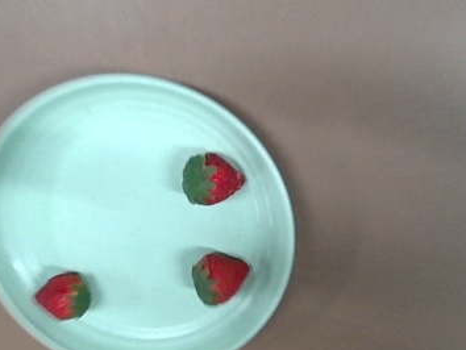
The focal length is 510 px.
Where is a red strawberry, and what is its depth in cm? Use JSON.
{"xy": [211, 178], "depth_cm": 29.0}
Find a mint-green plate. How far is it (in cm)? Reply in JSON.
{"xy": [75, 191], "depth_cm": 32.8}
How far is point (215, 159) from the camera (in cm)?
29.5
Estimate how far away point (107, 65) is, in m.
0.30
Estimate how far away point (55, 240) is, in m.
0.34
